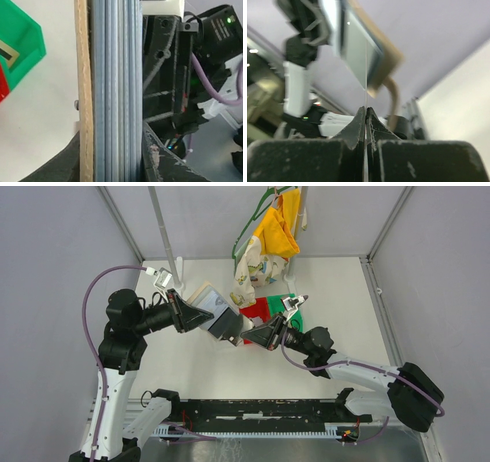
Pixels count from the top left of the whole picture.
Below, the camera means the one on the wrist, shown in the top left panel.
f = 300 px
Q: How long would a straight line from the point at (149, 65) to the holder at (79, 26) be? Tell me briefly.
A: Somewhere around 20 centimeters.
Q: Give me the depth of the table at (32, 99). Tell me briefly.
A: Close to 57 centimeters.
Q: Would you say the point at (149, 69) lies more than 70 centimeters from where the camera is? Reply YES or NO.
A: NO
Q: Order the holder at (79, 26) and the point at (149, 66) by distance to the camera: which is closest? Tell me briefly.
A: Looks like the holder at (79, 26).
